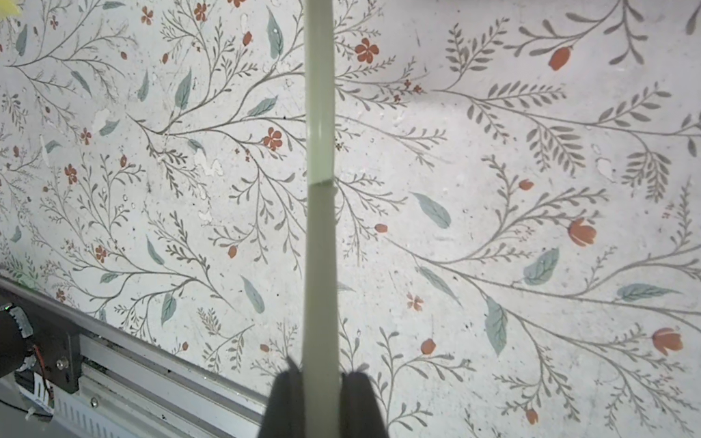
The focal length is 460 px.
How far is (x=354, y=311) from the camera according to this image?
0.31 meters

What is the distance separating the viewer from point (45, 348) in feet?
1.62

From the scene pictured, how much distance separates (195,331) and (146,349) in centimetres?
7.1

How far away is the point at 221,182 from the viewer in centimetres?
33.9

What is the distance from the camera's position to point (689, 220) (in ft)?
0.70

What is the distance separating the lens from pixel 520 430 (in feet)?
0.91

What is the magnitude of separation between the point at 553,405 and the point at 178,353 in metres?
0.29

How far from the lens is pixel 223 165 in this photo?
33.3 cm

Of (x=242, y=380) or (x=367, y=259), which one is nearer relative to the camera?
(x=367, y=259)

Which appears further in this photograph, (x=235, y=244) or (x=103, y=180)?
(x=103, y=180)

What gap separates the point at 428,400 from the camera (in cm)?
30.2

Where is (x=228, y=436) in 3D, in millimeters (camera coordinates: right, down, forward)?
(-102, 162, 402)

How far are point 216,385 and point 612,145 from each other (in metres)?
0.33

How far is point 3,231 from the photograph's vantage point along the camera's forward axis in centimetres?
51.2

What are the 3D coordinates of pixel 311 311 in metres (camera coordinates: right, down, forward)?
(-0.009, 0.018, 0.106)

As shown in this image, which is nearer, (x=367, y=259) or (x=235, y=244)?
(x=367, y=259)

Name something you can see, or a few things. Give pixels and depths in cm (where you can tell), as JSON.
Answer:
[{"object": "brush", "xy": [320, 96]}, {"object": "table", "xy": [596, 165], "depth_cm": 22.4}]

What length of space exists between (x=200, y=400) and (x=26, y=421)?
33.0 cm
